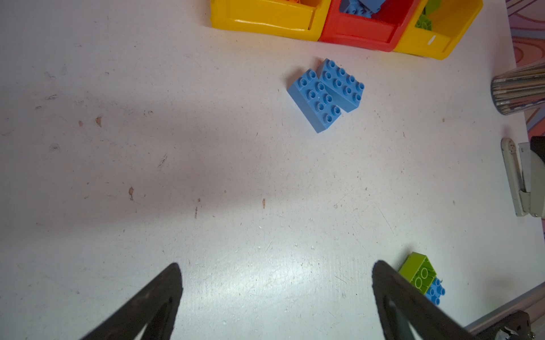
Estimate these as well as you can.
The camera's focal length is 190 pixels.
Would the spot at 216,296 be farther from the viewpoint than the spot at 476,278? Return JSON. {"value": false}
What's the as-the-crow-flies distance from the spot at 327,241 to the spot at 186,32? Report lengths in centimeters. Return JSON. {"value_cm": 26.7}
camera-to-spot at 327,241 minus camera-to-spot at 60,65? Report lengths in centimeters. Return JSON. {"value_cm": 7.3}
I need to know: is the spot at 186,32 nearer the camera than the spot at 132,274 is? Return JSON. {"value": false}
Is the spot at 452,308 less than 10 cm out from the lens? Return JSON. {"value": false}
Kindly provide the distance between the spot at 60,65 and the spot at 132,274. Report lengths in centimeters. Return JSON. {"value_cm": 17.5}
